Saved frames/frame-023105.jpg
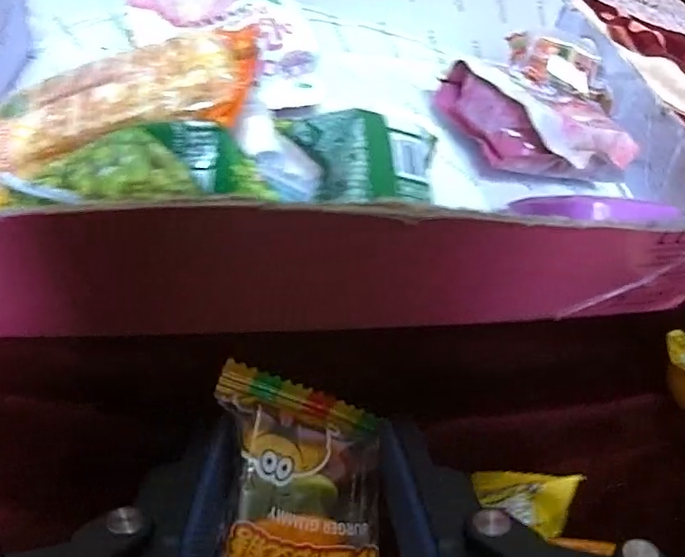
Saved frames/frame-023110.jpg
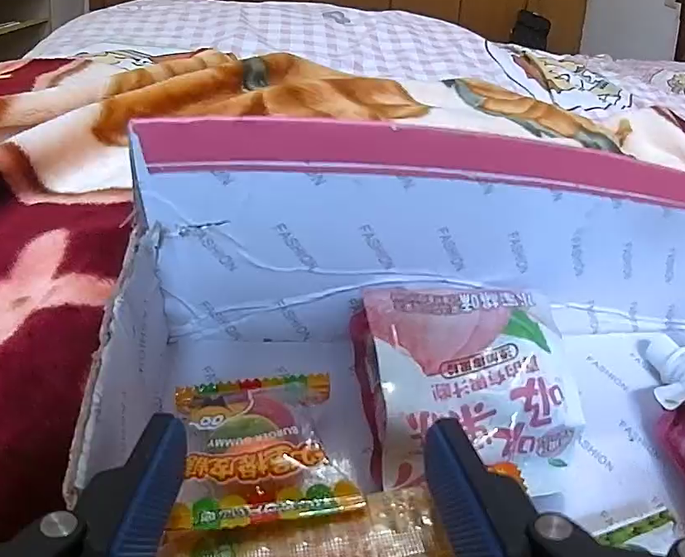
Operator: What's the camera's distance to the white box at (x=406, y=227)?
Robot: 163 millimeters
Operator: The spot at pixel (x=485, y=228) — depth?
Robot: 167 millimeters
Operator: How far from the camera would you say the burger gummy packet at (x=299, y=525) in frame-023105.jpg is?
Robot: 103 millimeters
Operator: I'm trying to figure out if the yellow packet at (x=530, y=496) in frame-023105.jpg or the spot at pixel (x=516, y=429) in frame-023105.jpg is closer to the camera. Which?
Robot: the yellow packet at (x=530, y=496) in frame-023105.jpg
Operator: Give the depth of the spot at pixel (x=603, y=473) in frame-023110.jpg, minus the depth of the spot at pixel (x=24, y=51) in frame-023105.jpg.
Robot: -27 millimeters
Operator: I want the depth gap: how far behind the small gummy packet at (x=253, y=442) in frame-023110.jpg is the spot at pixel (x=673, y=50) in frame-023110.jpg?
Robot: 1684 millimeters
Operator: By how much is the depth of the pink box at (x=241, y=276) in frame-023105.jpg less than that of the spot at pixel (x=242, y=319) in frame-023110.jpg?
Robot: 77 millimeters
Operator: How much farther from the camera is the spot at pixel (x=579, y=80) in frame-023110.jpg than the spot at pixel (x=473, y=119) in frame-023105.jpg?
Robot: 619 millimeters
